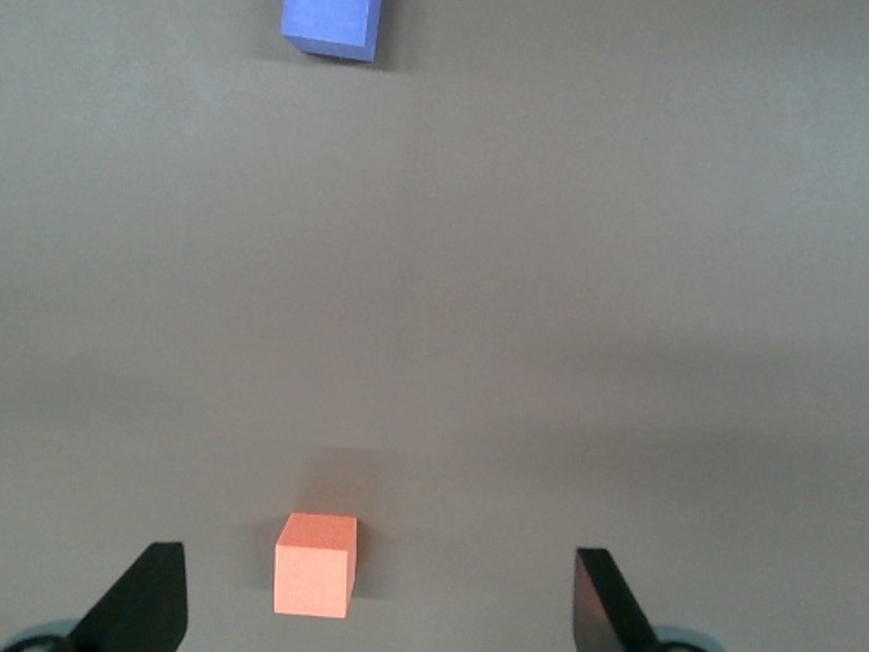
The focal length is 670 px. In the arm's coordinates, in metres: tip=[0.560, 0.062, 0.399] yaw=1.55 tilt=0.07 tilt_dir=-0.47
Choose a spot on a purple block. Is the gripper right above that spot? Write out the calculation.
Purple block: at (331, 0)
Where the gripper would land: (425, 305)
Error right in the picture ≈ -0.061 m
Error up in the picture ≈ 0.224 m
Picture right, in the arm's axes = (cos(yaw), sin(yaw)) = (cos(1.55), sin(1.55)) = (0.021, 1.000)
Picture up, in the arm's axes = (-sin(yaw), cos(yaw)) = (-1.000, 0.021)
Move = error right * picture right + error up * picture up = -0.061 * (0.021, 1.000) + 0.224 * (-1.000, 0.021) = (-0.225, -0.056) m
New position = tip + move = (0.560, 0.062) + (-0.225, -0.056) = (0.335, 0.006) m
Distance to move = sqrt((-0.225)^2 + (-0.056)^2) = 0.232 m
Lined up (within 0.02 m)? 0.232 >= 0.02, so no
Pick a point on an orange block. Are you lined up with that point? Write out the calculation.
Orange block: at (317, 563)
Where the gripper would land: (425, 305)
Error right in the picture ≈ -0.090 m
Error up in the picture ≈ -0.206 m
Picture right, in the arm's axes = (cos(yaw), sin(yaw)) = (cos(1.55), sin(1.55)) = (0.021, 1.000)
Picture up, in the arm's axes = (-sin(yaw), cos(yaw)) = (-1.000, 0.021)
Move = error right * picture right + error up * picture up = -0.090 * (0.021, 1.000) + (-0.206) * (-1.000, 0.021) = (0.204, -0.094) m
New position = tip + move = (0.560, 0.062) + (0.204, -0.094) = (0.764, -0.032) m
Distance to move = sqrt(0.204^2 + (-0.094)^2) = 0.225 m
Lined up (within 0.02 m)? 0.225 >= 0.02, so no
